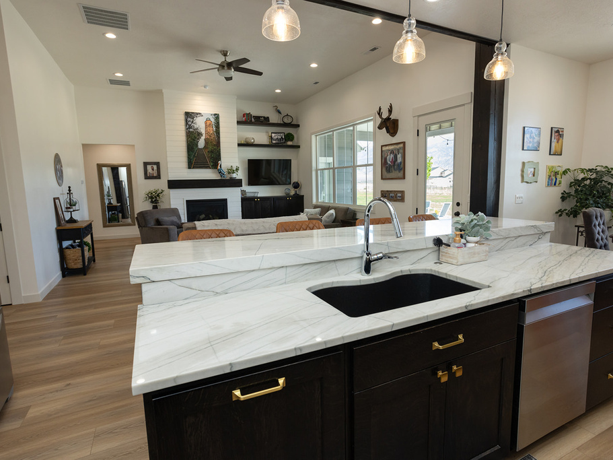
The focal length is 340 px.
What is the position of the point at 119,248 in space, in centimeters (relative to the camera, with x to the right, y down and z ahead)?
(-384, 38, 710)

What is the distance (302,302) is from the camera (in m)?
1.31

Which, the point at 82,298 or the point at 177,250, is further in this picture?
the point at 82,298

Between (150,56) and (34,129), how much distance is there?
2.02 metres

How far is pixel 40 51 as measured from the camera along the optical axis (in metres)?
4.75

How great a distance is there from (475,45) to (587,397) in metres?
3.75

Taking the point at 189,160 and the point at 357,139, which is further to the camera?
the point at 189,160

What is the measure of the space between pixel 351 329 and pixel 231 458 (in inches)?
18.9

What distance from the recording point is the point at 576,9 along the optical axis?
301 cm

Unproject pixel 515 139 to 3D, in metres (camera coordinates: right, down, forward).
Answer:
(2.52, -1.09, 3.97)

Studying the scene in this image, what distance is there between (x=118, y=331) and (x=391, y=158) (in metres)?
4.31

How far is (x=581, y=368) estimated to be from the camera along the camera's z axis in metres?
1.62

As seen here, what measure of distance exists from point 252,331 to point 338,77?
6.28 metres

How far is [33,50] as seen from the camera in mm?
4391

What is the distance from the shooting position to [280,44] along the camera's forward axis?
475 cm

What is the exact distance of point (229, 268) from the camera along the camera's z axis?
143 cm

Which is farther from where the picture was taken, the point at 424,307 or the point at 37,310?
the point at 37,310

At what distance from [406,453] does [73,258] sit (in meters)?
5.34

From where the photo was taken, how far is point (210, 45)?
481 centimetres

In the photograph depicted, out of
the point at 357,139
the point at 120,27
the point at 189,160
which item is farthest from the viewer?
the point at 189,160

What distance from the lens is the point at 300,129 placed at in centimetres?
853

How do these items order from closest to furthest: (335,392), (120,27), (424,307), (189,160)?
(335,392) → (424,307) → (120,27) → (189,160)

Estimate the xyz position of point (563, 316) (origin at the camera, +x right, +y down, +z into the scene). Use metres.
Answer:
(1.18, 0.39, 1.50)
